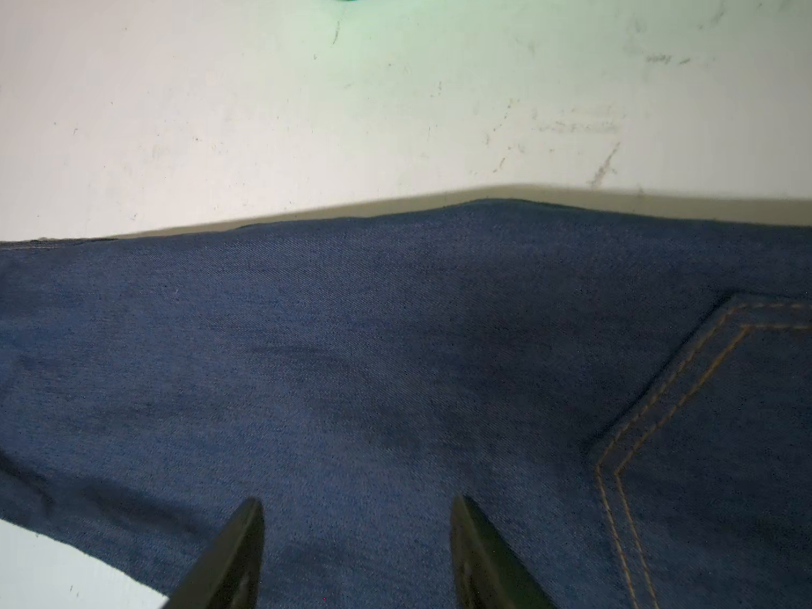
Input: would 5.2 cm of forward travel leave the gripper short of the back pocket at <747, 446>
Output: nope
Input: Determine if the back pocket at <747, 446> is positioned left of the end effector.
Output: nope
